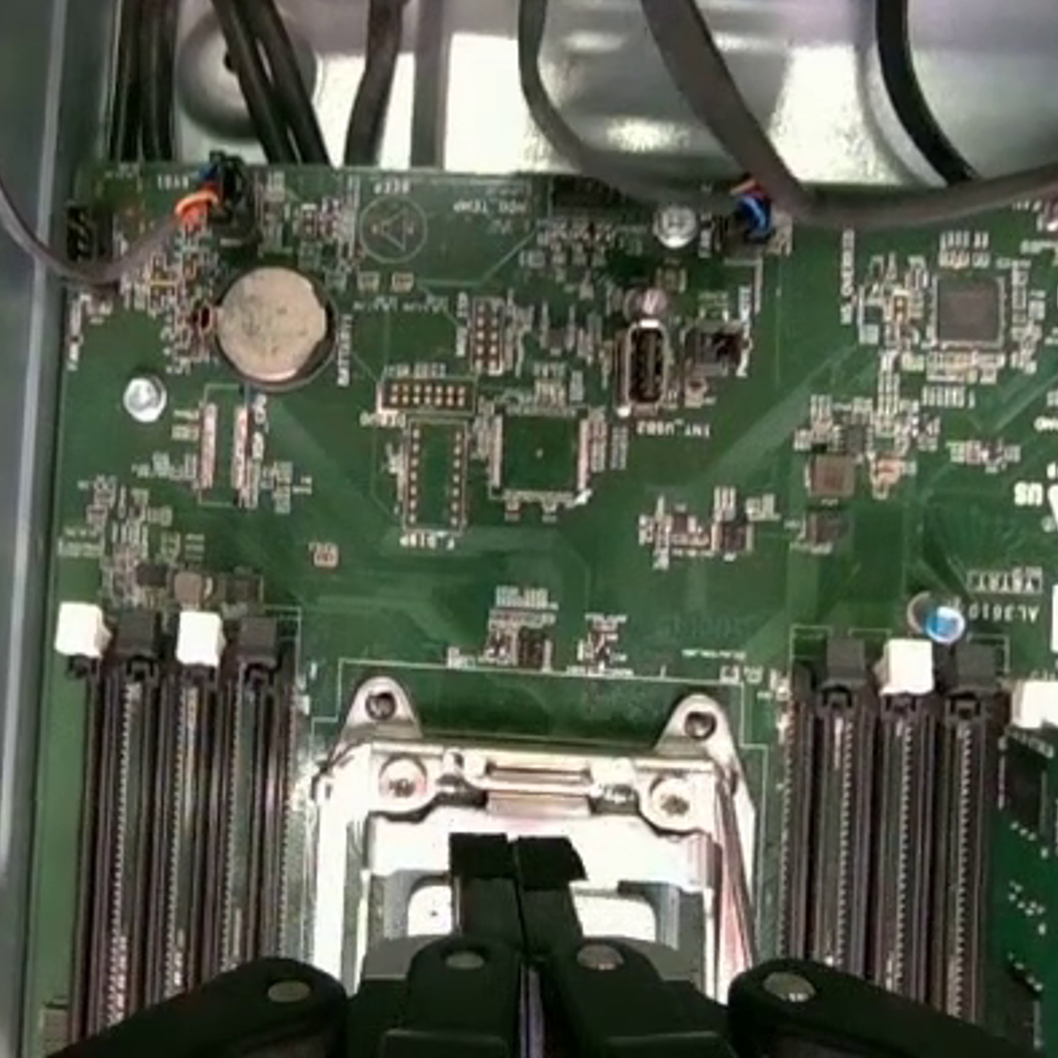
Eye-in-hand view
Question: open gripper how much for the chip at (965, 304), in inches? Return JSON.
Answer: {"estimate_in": 0.5}

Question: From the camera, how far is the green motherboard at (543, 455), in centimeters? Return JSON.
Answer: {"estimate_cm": 18.9}

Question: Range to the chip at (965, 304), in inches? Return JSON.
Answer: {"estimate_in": 7.3}

